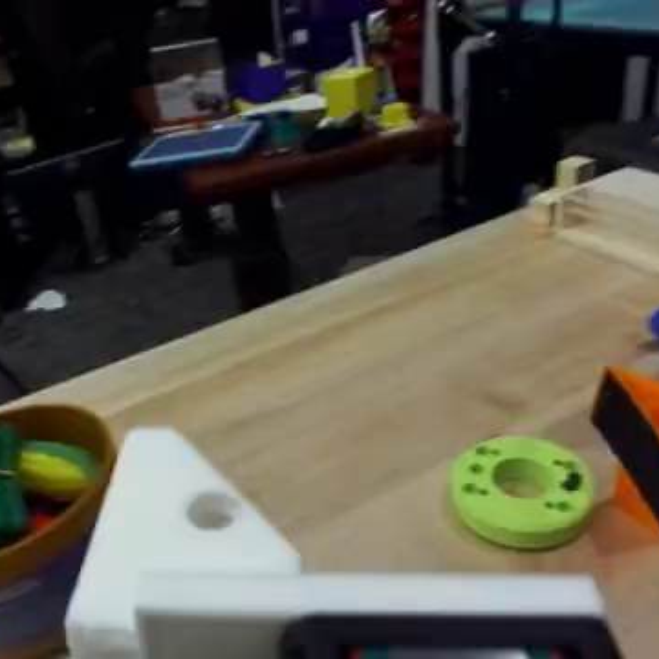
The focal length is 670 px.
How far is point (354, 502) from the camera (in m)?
0.465
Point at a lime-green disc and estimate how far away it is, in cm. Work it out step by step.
Pixel: (522, 482)
Endpoints: (451, 492), (592, 492)
Size in the image = 592 - 451 = 141 px
True size: about 8.6 cm
Depth = focal length * true size / size in the image = 670 * 8.6 / 141 = 40.9 cm
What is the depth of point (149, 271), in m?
3.175
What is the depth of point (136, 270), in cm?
322.1
